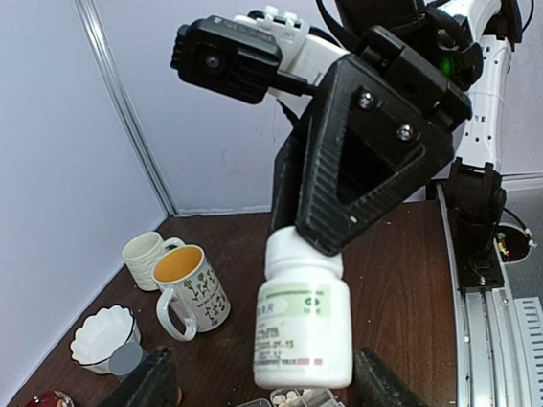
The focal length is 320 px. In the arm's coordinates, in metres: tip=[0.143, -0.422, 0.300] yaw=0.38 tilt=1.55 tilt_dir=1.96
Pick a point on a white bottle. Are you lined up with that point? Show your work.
White bottle: pixel (303, 327)
Where the gripper would land if it went straight down: (263, 365)
Offset right in the image: about 0.017 m
Offset up in the image: about -0.004 m
Image right, in the arm's axes = (cos(yaw), sin(yaw)) = (cos(0.38), sin(0.38)) = (0.929, 0.371)
Image up, in the arm's axes = (-sin(yaw), cos(yaw)) = (-0.371, 0.929)
Move = offset right * image right + offset up * image up = 0.017 * (0.929, 0.371) + (-0.004) * (-0.371, 0.929) = (0.017, 0.003) m
Goal = tip + move = (0.143, -0.422) + (0.017, 0.003) = (0.160, -0.419) m
Length of the move = sqrt(0.017^2 + 0.003^2) = 0.017 m
Lined up (within 0.02 m)? 0.017 < 0.02, so yes
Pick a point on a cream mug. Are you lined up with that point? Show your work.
Cream mug: pixel (186, 279)
Where the gripper would land if it went straight down: (263, 365)
Offset right in the image: about -0.158 m
Offset up in the image: about 0.273 m
Image right, in the arm's axes = (cos(yaw), sin(yaw)) = (cos(0.38), sin(0.38)) = (0.929, 0.371)
Image up, in the arm's axes = (-sin(yaw), cos(yaw)) = (-0.371, 0.929)
Move = offset right * image right + offset up * image up = -0.158 * (0.929, 0.371) + 0.273 * (-0.371, 0.929) = (-0.248, 0.195) m
Goal = tip + move = (0.143, -0.422) + (-0.248, 0.195) = (-0.105, -0.227) m
Length of the move = sqrt((-0.248)^2 + 0.195^2) = 0.315 m
Lined up (within 0.02 m)? 0.315 >= 0.02, so no
